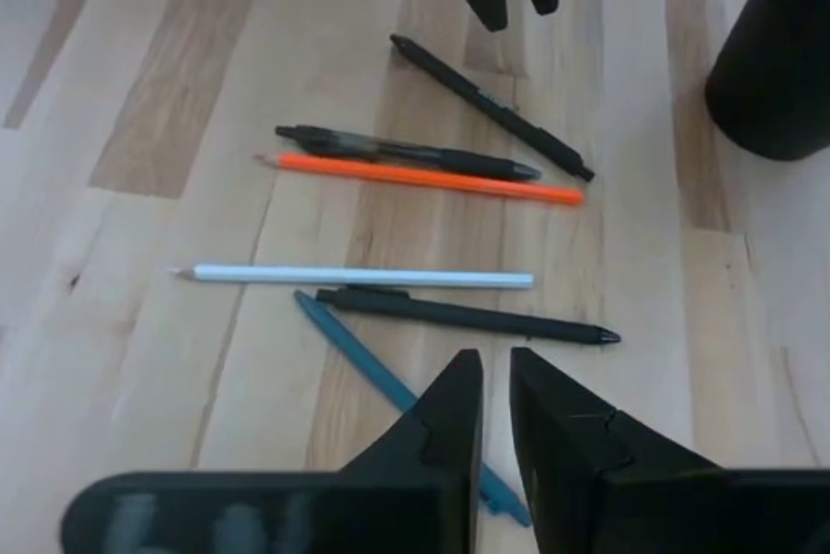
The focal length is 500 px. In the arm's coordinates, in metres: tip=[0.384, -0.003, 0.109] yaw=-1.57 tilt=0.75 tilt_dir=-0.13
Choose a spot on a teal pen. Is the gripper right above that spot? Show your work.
Teal pen: pixel (501, 500)
Spot straight below the gripper: (437, 425)
Error right in the picture ≈ 0.027 m
Error up in the picture ≈ -0.031 m
Picture right, in the arm's axes = (cos(yaw), sin(yaw)) = (cos(-1.57), sin(-1.57)) = (0.001, -1.000)
Picture up, in the arm's axes = (-sin(yaw), cos(yaw)) = (1.000, 0.001)
Move = error right × picture right + error up × picture up = 0.027 × (0.001, -1.000) + (-0.031) × (1.000, 0.001) = (-0.031, -0.027) m
Target = tip + move = (0.384, -0.003) + (-0.031, -0.027) = (0.353, -0.030) m
Distance to move = √((-0.031)² + (-0.027)²) = 0.041 m
Lined up (within 0.02 m)? 0.041 ≥ 0.02, so no
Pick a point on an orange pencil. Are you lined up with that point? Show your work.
Orange pencil: pixel (300, 162)
Spot straight below the gripper: (437, 425)
Error right in the picture ≈ -0.074 m
Error up in the picture ≈ 0.132 m
Picture right, in the arm's axes = (cos(yaw), sin(yaw)) = (cos(-1.57), sin(-1.57)) = (0.001, -1.000)
Picture up, in the arm's axes = (-sin(yaw), cos(yaw)) = (1.000, 0.001)
Move = error right × picture right + error up × picture up = -0.074 × (0.001, -1.000) + 0.132 × (1.000, 0.001) = (0.132, 0.074) m
Target = tip + move = (0.384, -0.003) + (0.132, 0.074) = (0.516, 0.071) m
Distance to move = √(0.132² + 0.074²) = 0.151 m
Lined up (within 0.02 m)? 0.151 ≥ 0.02, so no
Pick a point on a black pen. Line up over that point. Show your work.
Black pen: pixel (535, 137)
Spot straight below the gripper: (437, 425)
Error right in the picture ≈ 0.053 m
Error up in the picture ≈ 0.157 m
Picture right, in the arm's axes = (cos(yaw), sin(yaw)) = (cos(-1.57), sin(-1.57)) = (0.001, -1.000)
Picture up, in the arm's axes = (-sin(yaw), cos(yaw)) = (1.000, 0.001)
Move = error right × picture right + error up × picture up = 0.053 × (0.001, -1.000) + 0.157 × (1.000, 0.001) = (0.157, -0.053) m
Target = tip + move = (0.384, -0.003) + (0.157, -0.053) = (0.541, -0.056) m
Distance to move = √(0.157² + (-0.053)²) = 0.166 m
Lined up before moving (within 0.02 m)? 0.166 ≥ 0.02, so no
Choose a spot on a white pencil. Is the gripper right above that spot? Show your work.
White pencil: pixel (225, 274)
Spot straight below the gripper: (437, 425)
Error right in the picture ≈ -0.102 m
Error up in the picture ≈ 0.067 m
Picture right, in the arm's axes = (cos(yaw), sin(yaw)) = (cos(-1.57), sin(-1.57)) = (0.001, -1.000)
Picture up, in the arm's axes = (-sin(yaw), cos(yaw)) = (1.000, 0.001)
Move = error right × picture right + error up × picture up = -0.102 × (0.001, -1.000) + 0.067 × (1.000, 0.001) = (0.067, 0.102) m
Target = tip + move = (0.384, -0.003) + (0.067, 0.102) = (0.451, 0.099) m
Distance to move = √(0.067² + 0.102²) = 0.122 m
Lined up (within 0.02 m)? 0.122 ≥ 0.02, so no
